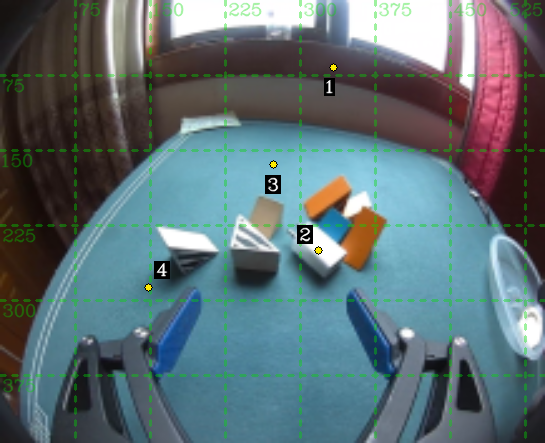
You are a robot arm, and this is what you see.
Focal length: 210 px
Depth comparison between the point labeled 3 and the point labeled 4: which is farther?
The point labeled 3, I'd say.

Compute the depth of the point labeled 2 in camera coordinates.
Its depth is about 7.1 inches.

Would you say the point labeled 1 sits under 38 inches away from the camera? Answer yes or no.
yes

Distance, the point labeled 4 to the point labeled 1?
Just about 24.0 inches.

